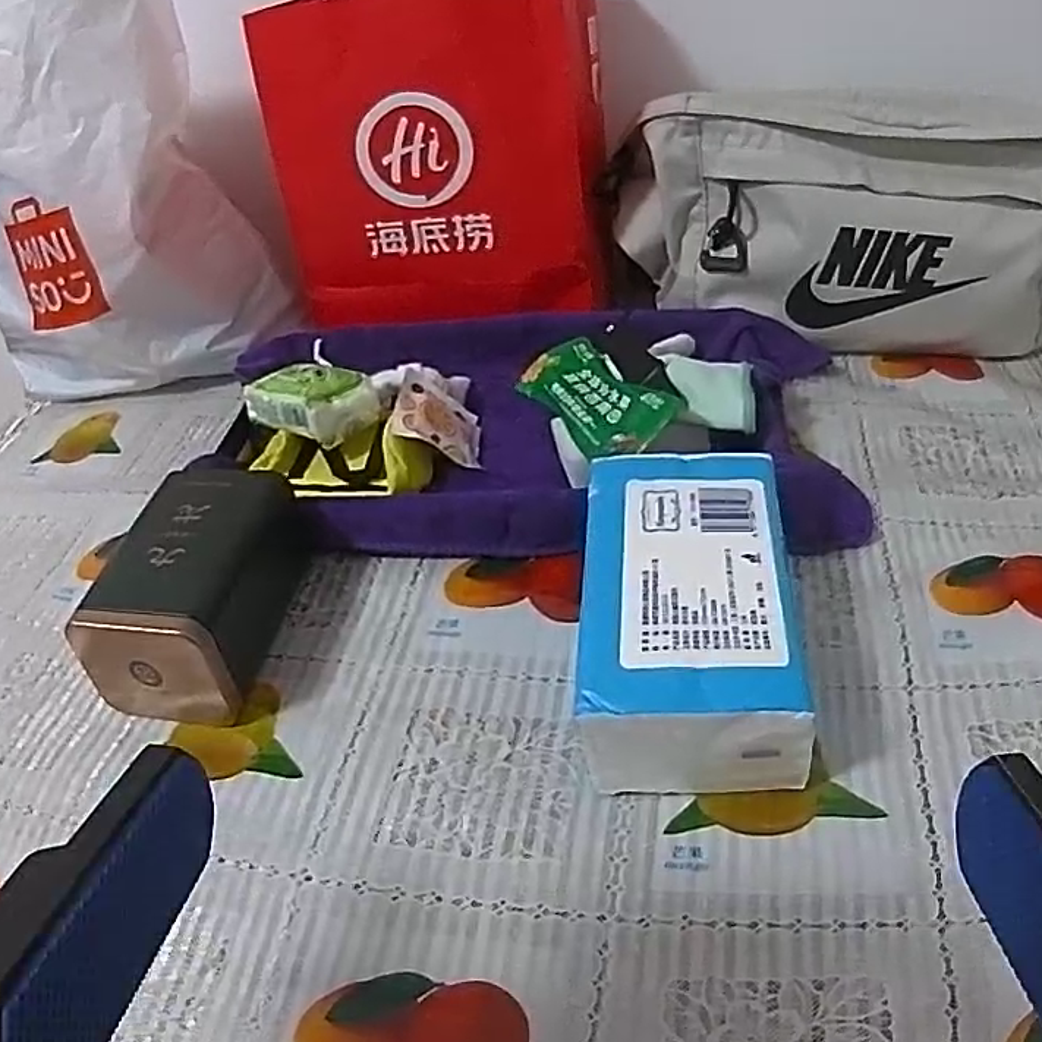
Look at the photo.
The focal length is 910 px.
The physical width of the blue tissue pack comes out to 9cm.
Ranking the purple cloth near 513,504 and the blue tissue pack by depth, the farther comes out as the purple cloth.
